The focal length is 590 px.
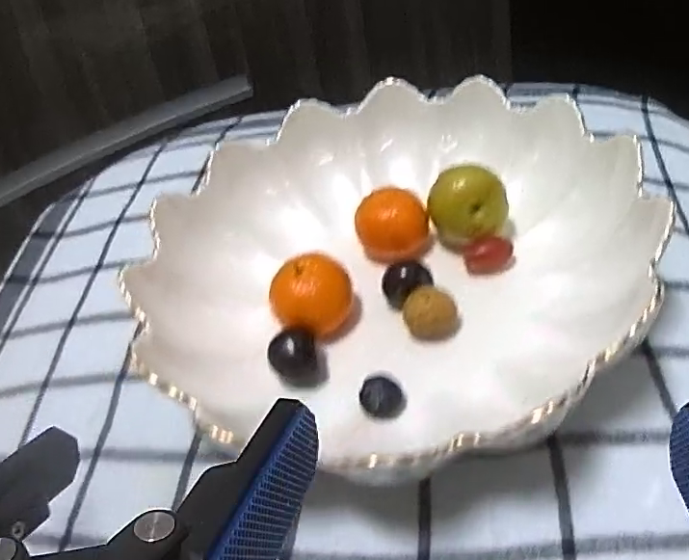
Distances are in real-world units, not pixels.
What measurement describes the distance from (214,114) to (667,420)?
0.703 m

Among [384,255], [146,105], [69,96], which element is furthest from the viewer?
[146,105]

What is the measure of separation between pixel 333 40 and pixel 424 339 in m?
0.608

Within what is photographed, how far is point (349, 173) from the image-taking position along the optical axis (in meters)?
0.398

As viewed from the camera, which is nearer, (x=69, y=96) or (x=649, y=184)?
(x=649, y=184)

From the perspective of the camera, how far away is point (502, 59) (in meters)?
0.879

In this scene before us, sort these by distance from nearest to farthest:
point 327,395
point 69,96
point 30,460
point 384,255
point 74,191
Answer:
1. point 30,460
2. point 327,395
3. point 384,255
4. point 74,191
5. point 69,96

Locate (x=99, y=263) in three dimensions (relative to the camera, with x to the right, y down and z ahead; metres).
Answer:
(-0.188, -0.010, 0.426)

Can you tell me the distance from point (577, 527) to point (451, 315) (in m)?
0.122

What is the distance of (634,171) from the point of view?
0.920ft

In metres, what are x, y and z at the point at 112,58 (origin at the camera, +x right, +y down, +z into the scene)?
(-0.313, -0.271, 0.689)

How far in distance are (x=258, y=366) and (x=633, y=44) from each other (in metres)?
0.575

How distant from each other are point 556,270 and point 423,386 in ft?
0.337

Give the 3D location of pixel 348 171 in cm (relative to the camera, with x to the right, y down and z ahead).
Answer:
(0.2, -7.3, 39.8)

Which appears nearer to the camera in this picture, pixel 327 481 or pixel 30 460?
pixel 30 460

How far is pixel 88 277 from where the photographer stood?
0.416 meters

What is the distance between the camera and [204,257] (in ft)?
1.154

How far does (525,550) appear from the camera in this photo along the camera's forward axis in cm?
21.7

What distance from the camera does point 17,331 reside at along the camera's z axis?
0.386m

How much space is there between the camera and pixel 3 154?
69.7 centimetres

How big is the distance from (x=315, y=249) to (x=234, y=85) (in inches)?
18.94

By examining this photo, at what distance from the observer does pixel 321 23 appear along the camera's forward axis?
76.7 centimetres

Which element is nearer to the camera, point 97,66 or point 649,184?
point 649,184
